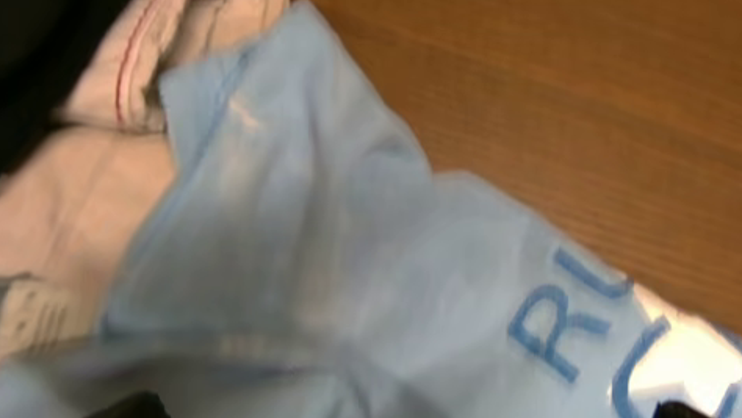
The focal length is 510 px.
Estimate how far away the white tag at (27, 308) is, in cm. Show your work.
Real span ≈ 2.1 cm
Edge pixels: (18, 280), (42, 350)
Span in the image = √((42 − 18)² + (350 − 280)²) = 74 px
Depth = focal length × real span / span in the image = 510 × 2.1 / 74 = 14.5 cm
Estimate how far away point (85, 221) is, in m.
0.142
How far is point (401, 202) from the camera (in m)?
0.192
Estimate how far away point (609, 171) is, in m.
0.219
